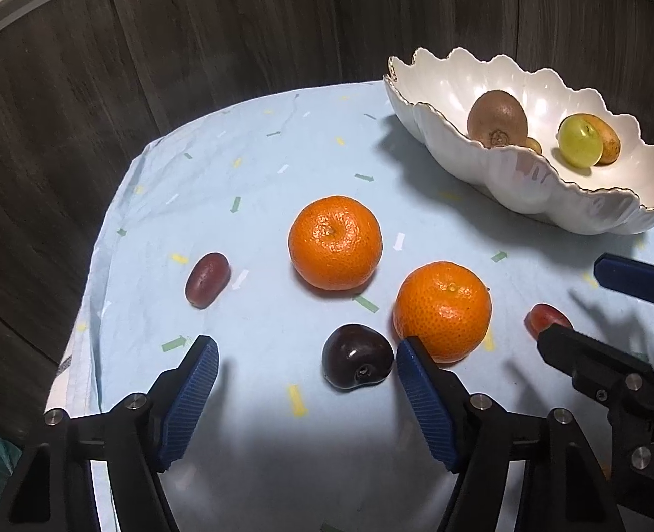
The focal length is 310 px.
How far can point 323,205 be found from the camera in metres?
0.150

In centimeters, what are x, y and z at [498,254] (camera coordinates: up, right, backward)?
(0.7, 10.6, -17.0)

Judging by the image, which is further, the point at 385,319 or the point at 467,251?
the point at 467,251

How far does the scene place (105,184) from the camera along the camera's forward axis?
0.355 meters

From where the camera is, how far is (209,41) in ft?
1.186

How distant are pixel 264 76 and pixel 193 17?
0.603ft

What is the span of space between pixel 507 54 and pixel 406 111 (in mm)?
395

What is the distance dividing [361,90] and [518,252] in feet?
0.977

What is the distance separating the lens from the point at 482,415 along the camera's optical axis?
2.80 inches

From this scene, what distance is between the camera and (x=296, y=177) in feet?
0.769

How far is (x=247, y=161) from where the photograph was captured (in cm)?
25.7

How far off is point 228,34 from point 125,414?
53.3 cm

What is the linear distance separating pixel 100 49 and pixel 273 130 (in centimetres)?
28.3

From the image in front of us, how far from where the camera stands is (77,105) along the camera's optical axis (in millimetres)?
263

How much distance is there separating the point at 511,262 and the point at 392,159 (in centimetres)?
13.1

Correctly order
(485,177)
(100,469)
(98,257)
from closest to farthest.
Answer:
(100,469), (485,177), (98,257)

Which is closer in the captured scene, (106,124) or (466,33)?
(106,124)

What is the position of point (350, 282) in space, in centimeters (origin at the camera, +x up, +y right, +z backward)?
(-0.8, 1.1, -14.7)

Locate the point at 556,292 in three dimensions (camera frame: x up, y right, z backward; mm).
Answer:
(-16, 138, -147)

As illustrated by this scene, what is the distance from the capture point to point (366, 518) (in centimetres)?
9.0

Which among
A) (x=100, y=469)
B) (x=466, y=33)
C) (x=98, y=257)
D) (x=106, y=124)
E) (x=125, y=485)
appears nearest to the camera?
(x=125, y=485)

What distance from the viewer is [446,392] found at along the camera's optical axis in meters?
0.084

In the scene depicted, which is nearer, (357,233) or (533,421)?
(533,421)
